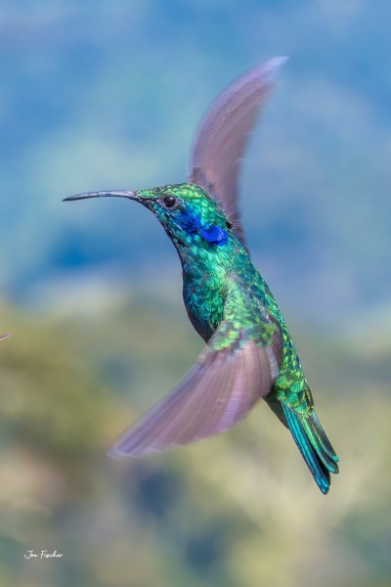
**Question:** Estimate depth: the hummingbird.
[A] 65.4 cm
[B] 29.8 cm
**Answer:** B

